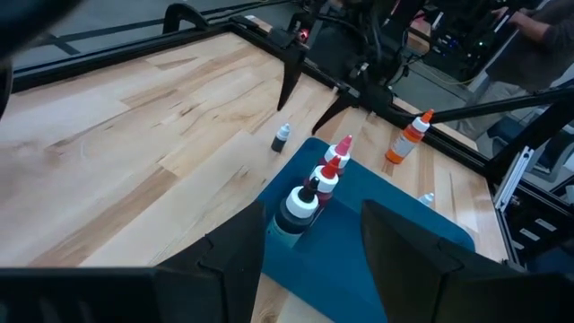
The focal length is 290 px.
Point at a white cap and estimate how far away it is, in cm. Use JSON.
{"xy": [301, 209], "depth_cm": 26.2}
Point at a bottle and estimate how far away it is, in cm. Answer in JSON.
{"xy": [411, 135], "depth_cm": 53.6}
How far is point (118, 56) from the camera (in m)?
0.469
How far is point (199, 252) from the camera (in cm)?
6.7
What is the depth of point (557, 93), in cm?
55.0
